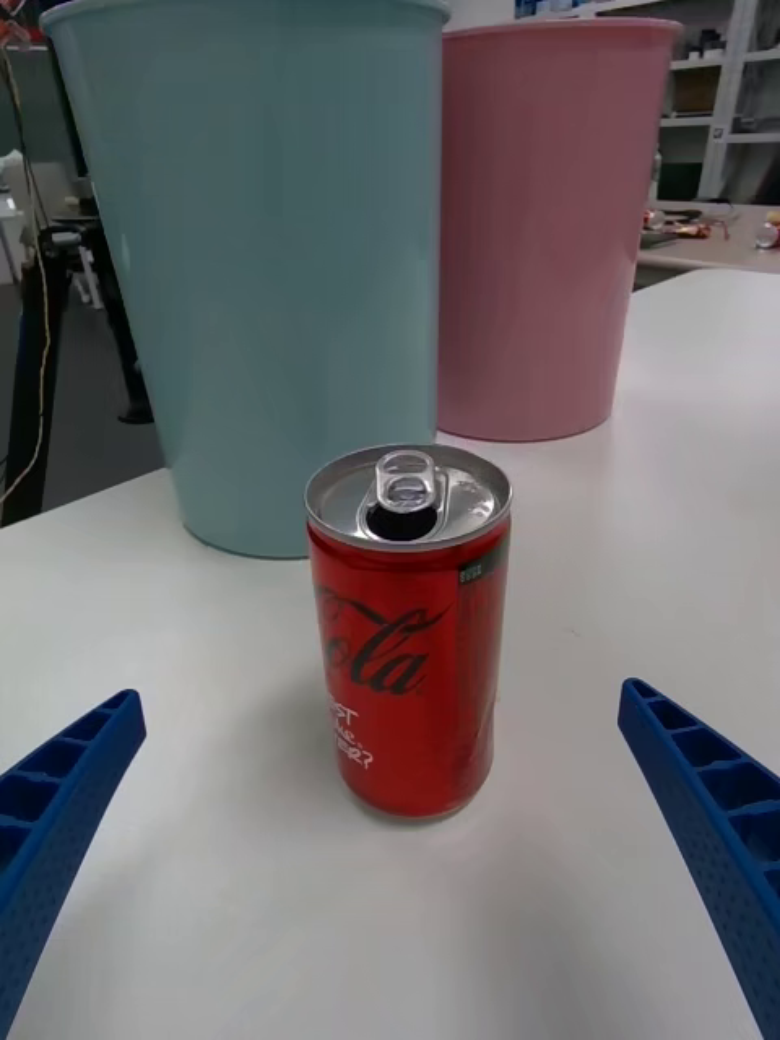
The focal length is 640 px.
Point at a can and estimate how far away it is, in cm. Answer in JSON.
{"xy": [408, 631], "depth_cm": 15.3}
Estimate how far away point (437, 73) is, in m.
0.254
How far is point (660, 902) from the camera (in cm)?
16.9
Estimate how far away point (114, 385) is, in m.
0.755
